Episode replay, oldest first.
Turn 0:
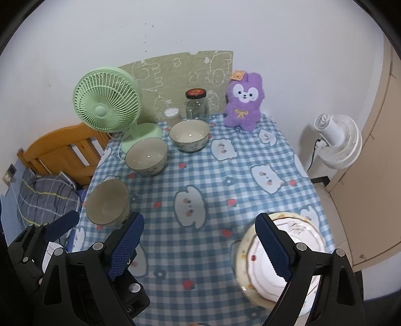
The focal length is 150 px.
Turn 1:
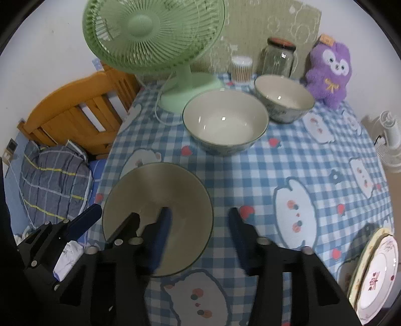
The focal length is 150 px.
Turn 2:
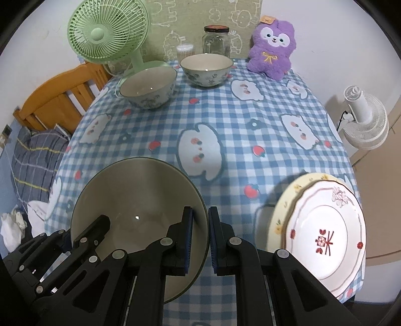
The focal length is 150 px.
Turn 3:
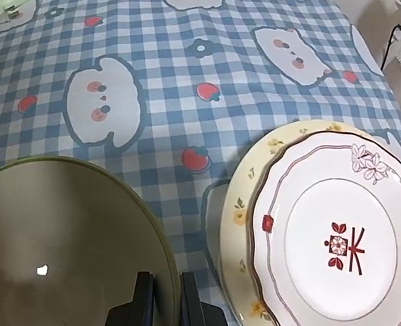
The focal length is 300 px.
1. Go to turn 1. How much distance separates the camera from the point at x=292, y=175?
It's roughly 8.9 inches from the lens.
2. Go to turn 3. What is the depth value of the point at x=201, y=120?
The depth is 10.8 inches.
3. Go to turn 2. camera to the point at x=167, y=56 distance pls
About 17.1 inches from the camera.
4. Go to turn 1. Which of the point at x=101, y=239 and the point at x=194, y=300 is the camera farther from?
The more distant is the point at x=101, y=239.
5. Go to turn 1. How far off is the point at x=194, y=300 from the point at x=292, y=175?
~9.7 inches
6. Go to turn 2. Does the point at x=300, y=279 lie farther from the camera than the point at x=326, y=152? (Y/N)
N
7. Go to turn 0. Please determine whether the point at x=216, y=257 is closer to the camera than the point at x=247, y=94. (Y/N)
Y
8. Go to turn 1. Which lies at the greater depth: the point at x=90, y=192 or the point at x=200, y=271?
The point at x=90, y=192 is more distant.
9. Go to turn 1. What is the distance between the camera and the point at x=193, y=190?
Approximately 6.6 inches.
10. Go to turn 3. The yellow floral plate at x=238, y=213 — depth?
About 7.7 inches.
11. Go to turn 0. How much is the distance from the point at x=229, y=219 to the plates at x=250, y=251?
About 4.1 inches.
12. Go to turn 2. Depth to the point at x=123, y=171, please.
5.4 inches or so.
